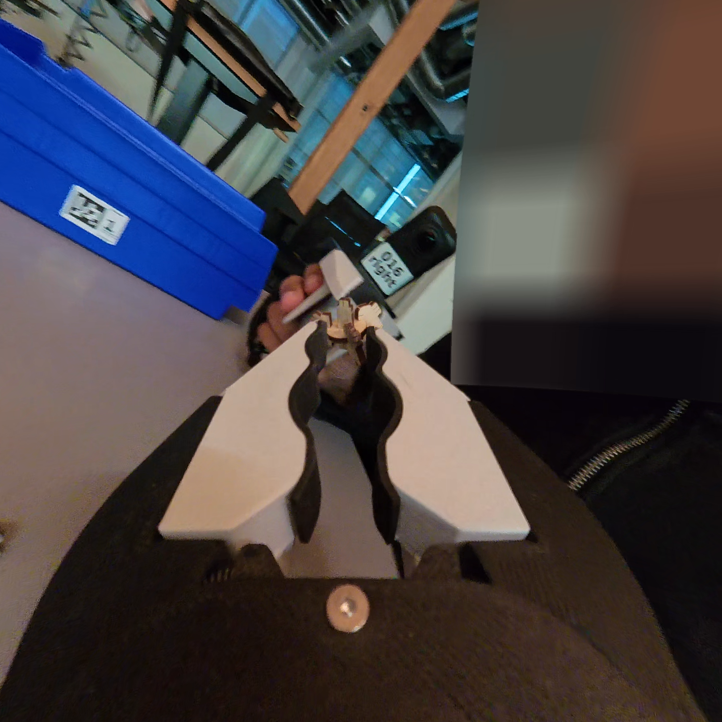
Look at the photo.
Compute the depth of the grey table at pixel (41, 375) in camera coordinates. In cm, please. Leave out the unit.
18.3
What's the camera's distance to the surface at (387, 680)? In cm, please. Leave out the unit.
4.3
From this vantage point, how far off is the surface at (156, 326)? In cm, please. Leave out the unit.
29.1
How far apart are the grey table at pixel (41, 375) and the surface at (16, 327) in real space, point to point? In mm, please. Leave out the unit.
38
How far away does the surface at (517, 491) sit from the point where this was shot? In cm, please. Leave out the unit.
7.1
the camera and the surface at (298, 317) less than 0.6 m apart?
Yes
